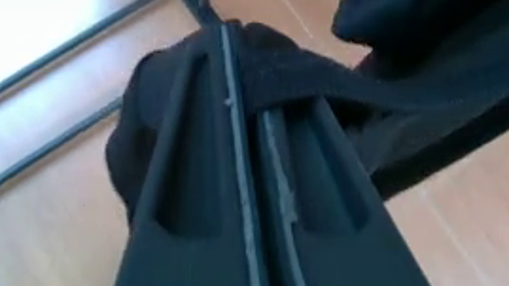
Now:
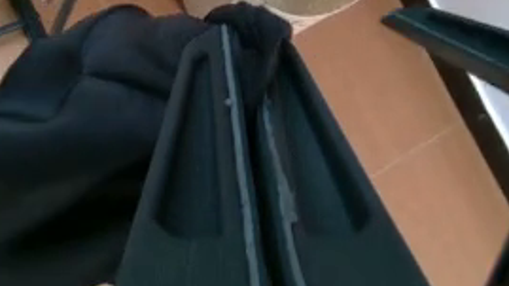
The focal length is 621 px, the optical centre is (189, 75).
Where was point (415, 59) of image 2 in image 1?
out of view
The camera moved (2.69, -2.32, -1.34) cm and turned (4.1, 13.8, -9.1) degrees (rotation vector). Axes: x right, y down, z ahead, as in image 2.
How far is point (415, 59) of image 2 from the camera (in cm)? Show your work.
Match in image 1: out of view, so can't triangulate
Estimated depth ≈ 174.1 cm
